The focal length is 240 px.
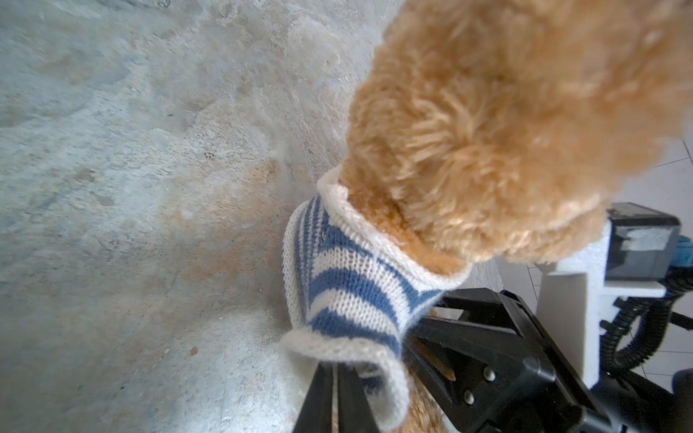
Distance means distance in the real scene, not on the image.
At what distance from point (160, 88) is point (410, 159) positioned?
0.157 m

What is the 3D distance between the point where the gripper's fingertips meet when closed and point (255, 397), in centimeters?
7.7

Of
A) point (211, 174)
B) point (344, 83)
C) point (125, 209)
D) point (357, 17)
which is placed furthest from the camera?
point (357, 17)

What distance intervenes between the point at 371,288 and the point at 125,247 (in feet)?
0.393

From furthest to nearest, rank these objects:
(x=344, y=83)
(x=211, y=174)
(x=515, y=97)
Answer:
(x=344, y=83) > (x=211, y=174) > (x=515, y=97)

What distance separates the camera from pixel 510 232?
0.251 ft

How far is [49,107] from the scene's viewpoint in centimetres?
11.1

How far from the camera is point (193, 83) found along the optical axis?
0.161 metres

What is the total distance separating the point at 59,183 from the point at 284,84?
0.168 metres

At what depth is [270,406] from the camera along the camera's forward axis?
0.478 ft

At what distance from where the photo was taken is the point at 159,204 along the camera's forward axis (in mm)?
131

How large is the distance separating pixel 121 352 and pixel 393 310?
0.121 m

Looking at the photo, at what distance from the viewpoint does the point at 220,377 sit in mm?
132

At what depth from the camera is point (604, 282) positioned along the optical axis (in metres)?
0.120

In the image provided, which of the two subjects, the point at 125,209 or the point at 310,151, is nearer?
the point at 125,209

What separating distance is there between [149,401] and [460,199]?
15.3 cm

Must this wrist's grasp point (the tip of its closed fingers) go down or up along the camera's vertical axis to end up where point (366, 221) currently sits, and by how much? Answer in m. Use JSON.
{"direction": "up", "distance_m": 0.054}

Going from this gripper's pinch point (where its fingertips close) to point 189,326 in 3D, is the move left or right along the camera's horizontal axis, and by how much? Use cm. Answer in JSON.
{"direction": "left", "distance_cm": 7.6}

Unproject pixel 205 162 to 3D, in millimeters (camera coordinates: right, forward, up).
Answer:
(-82, 154, 41)

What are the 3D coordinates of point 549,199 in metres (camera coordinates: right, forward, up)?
(0.059, 0.066, 0.008)

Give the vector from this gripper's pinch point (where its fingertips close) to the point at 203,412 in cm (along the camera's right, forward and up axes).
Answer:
(-6.6, 2.9, -3.6)

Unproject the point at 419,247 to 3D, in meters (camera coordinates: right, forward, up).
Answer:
(0.032, 0.093, -0.006)

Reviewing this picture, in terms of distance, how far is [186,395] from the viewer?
0.120 meters

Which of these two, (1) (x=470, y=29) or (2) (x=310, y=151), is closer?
(1) (x=470, y=29)

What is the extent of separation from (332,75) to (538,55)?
0.255 m

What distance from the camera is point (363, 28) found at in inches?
13.91
